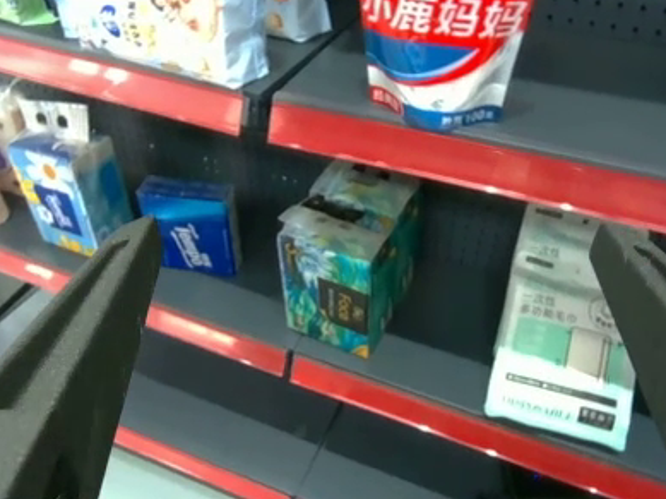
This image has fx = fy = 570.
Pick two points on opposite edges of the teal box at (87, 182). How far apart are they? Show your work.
Physical size ≈ 15.1 cm
Endpoints: (29, 204), (119, 171)
Apparent size = √((119 - 29)² + (204 - 171)²) = 96 px
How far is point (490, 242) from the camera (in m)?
0.877
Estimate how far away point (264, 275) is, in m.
0.908
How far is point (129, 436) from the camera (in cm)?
107.1
